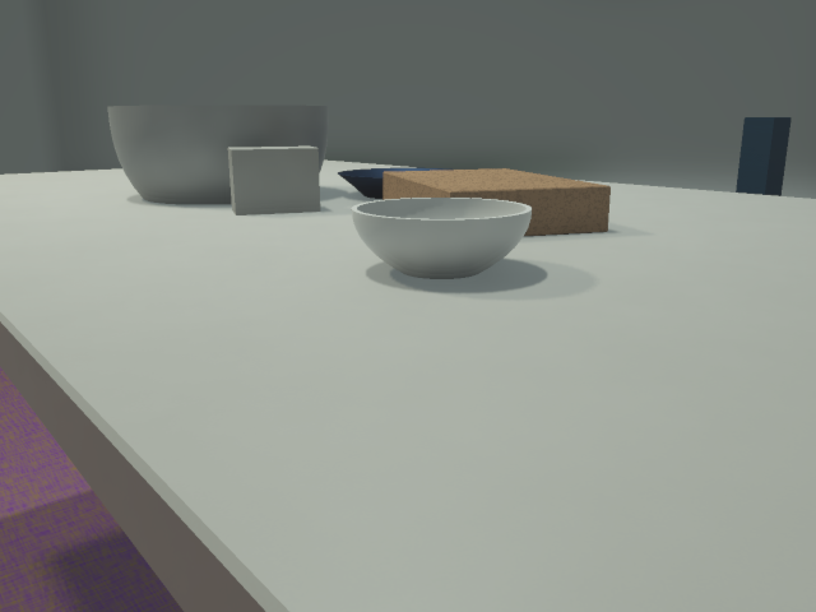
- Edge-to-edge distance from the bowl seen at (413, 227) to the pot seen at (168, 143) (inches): 11.3
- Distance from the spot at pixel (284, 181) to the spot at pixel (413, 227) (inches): 12.0
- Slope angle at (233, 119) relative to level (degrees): 89
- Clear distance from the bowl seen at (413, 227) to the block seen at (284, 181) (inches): 8.6
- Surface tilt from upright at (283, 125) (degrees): 3
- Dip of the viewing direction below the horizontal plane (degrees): 15
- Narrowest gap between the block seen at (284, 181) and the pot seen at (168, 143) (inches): 0.9
